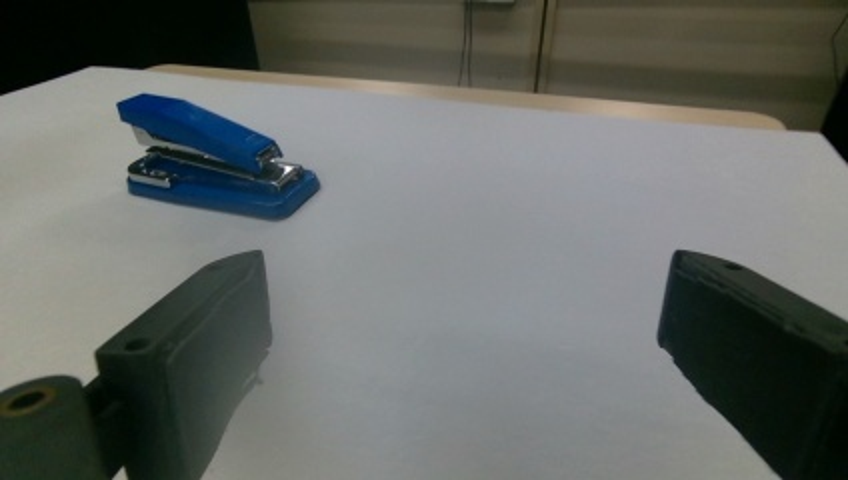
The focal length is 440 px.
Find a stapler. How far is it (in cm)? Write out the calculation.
Position in the image: (213, 167)
Opposite edges: (208, 206), (223, 119)
Size in pixels = √((223 - 208)² + (206 - 119)²) = 88 px
Real size ≈ 5.6 cm
Distance = focal length × real size / size in pixels = 440 × 5.6 / 88 = 28.0 cm
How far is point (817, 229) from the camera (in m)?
0.236
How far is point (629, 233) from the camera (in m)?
0.242
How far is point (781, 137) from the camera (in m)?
0.324
